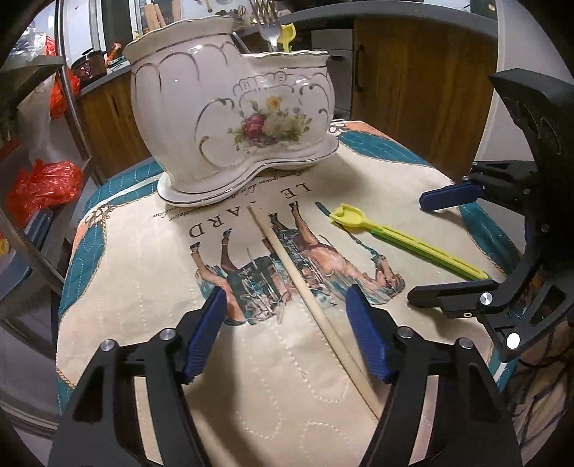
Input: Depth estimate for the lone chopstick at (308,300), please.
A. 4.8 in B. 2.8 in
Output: A
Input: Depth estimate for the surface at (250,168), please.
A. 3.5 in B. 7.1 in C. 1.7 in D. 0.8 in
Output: B
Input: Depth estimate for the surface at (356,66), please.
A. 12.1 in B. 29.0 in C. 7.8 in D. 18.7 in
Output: D
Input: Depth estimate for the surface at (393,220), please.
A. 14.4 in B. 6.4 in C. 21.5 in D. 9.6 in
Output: B
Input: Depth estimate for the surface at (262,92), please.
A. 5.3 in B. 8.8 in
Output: A
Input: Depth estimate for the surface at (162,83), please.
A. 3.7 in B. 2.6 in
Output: A
